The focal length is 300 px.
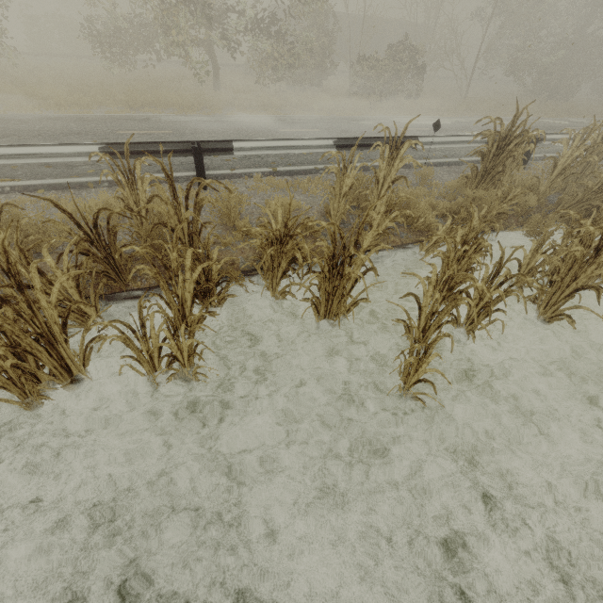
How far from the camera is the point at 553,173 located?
6.93m

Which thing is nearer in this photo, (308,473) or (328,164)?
(308,473)

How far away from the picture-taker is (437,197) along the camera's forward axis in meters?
7.38

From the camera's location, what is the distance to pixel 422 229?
6.14m

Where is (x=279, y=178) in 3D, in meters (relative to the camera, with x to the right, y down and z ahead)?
(-0.56, -3.08, 7.56)

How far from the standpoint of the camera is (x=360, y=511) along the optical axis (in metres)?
2.75

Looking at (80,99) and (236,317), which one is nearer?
(236,317)

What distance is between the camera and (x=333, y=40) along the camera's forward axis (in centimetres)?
2048

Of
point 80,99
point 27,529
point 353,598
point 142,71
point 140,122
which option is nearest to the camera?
point 353,598

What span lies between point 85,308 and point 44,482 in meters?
1.79

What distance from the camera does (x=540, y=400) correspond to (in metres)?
3.80

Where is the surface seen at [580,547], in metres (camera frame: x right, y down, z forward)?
(2.47, 2.18, 2.66)

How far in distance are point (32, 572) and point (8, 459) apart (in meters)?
1.07

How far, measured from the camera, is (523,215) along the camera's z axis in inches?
278

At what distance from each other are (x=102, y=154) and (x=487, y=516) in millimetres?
5792

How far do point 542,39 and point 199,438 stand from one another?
32261mm

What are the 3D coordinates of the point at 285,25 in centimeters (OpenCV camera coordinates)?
(-86, -1445, 1580)

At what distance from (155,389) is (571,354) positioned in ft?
18.9

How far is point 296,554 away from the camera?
2.48 meters

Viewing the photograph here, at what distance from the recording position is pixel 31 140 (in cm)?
779

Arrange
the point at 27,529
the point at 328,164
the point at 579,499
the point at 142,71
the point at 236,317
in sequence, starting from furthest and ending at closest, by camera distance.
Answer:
the point at 142,71 > the point at 328,164 > the point at 236,317 > the point at 579,499 > the point at 27,529

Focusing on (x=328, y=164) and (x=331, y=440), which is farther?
(x=328, y=164)
